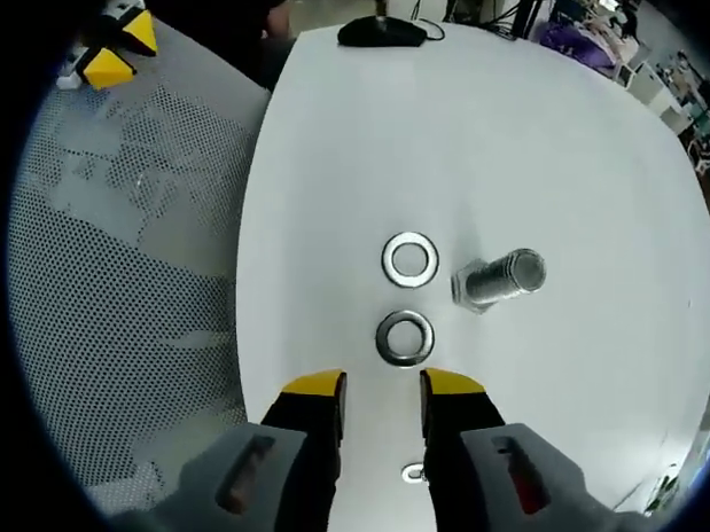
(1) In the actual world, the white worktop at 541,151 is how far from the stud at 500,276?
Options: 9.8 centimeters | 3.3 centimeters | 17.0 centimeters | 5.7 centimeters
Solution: 17.0 centimeters
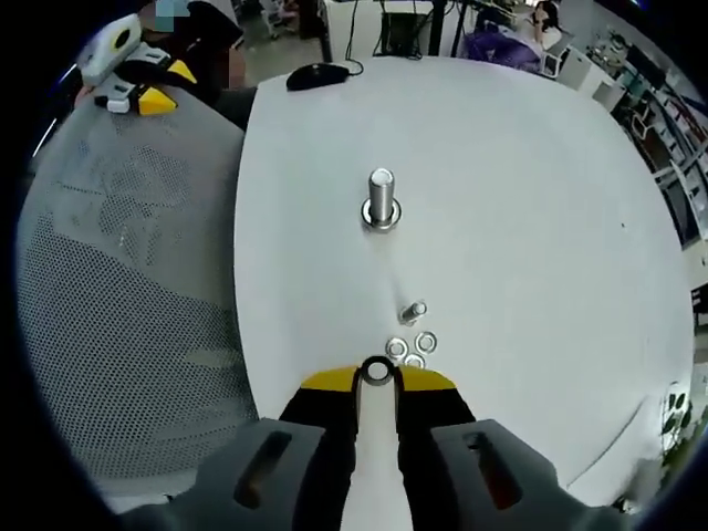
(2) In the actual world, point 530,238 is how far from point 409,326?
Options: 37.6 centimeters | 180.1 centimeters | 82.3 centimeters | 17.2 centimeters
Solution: 17.2 centimeters
